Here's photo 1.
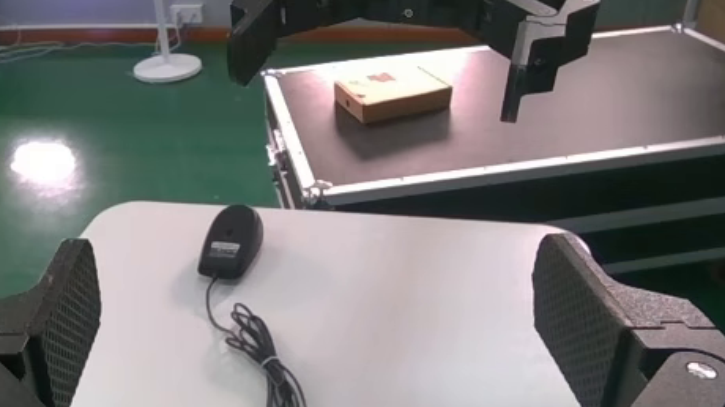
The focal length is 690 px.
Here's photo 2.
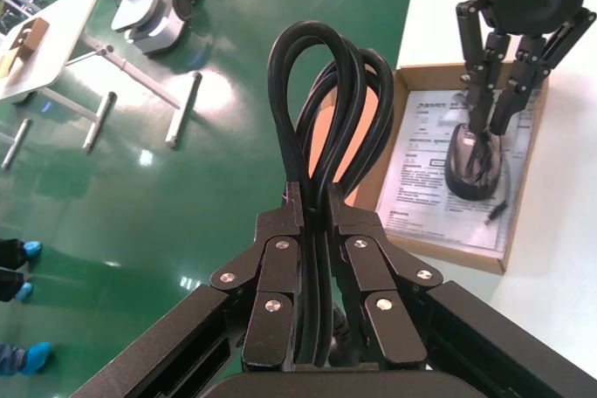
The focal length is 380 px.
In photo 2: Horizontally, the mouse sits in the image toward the right.
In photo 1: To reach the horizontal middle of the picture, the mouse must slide right.
